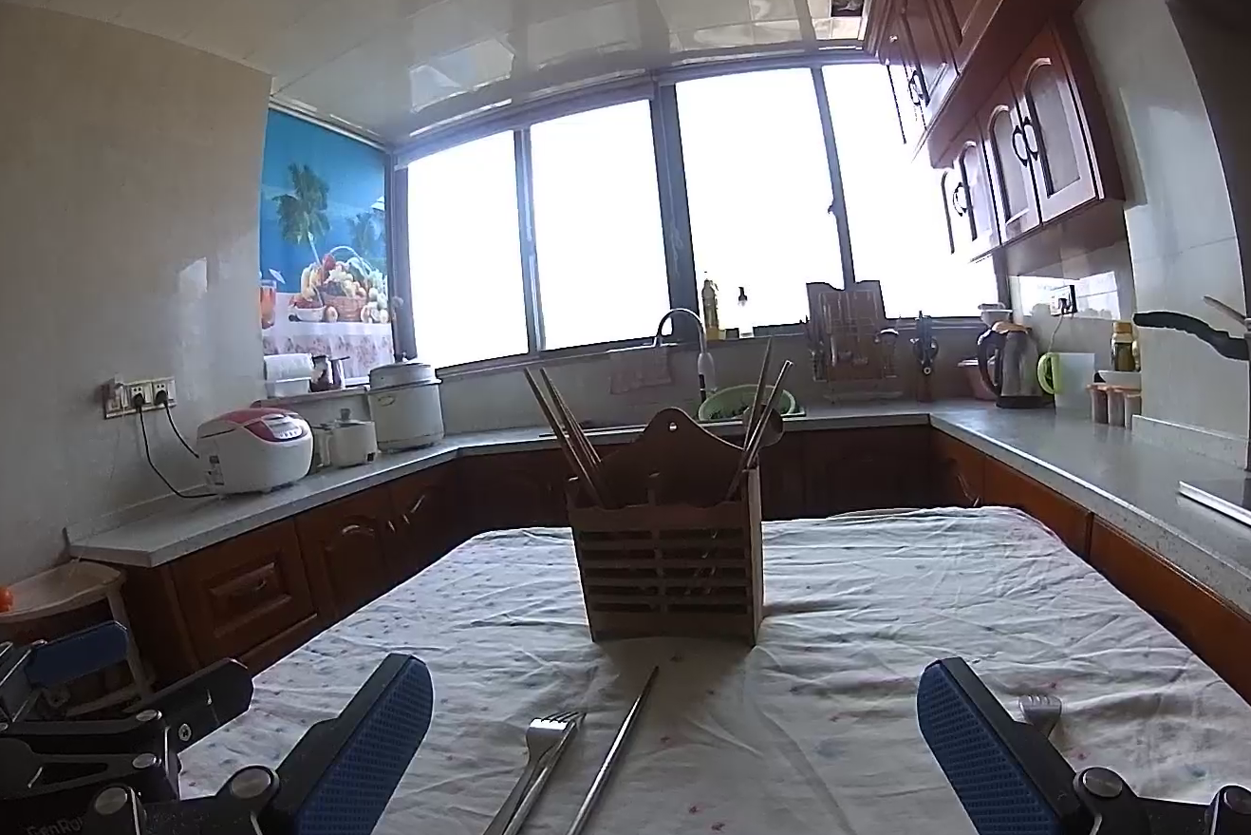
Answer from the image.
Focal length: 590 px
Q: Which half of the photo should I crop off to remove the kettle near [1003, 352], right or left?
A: right
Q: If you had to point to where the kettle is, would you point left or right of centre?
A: right
